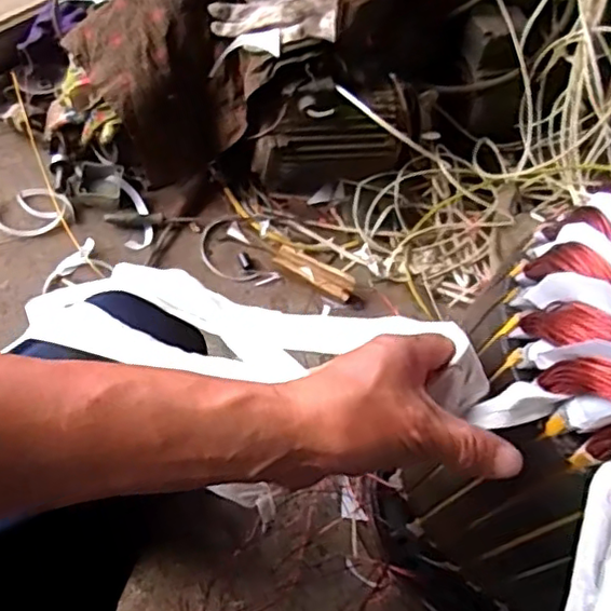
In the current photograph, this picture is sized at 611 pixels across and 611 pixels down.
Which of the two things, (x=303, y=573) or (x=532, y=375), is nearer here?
(x=532, y=375)

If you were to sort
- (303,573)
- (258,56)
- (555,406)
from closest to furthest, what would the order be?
(555,406) → (303,573) → (258,56)

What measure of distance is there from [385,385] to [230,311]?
18.9 cm

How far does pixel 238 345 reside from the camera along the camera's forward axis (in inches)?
18.45

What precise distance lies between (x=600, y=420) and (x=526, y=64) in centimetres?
91.8

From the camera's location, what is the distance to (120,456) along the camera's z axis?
30.5cm

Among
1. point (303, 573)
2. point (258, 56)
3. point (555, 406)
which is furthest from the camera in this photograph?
point (258, 56)

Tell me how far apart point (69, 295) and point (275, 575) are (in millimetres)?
528

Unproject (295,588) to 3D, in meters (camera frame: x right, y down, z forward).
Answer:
(-0.020, 0.355, 0.850)

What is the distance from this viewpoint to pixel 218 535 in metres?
0.857

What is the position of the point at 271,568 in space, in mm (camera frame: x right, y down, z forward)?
(-50, 335, 856)

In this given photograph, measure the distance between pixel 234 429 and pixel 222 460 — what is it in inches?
0.70

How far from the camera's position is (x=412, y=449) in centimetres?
33.0

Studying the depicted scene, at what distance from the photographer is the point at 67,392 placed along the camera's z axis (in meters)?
0.301

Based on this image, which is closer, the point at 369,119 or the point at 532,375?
the point at 532,375

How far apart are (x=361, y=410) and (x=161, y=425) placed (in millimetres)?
96

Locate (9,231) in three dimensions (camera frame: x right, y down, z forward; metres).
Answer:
(-0.492, -0.122, 1.014)

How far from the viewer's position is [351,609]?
2.783ft

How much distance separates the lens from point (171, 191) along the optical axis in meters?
1.102

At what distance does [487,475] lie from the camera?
1.162 ft

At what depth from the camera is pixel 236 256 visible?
106.7 cm

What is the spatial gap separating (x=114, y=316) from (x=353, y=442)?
215 mm
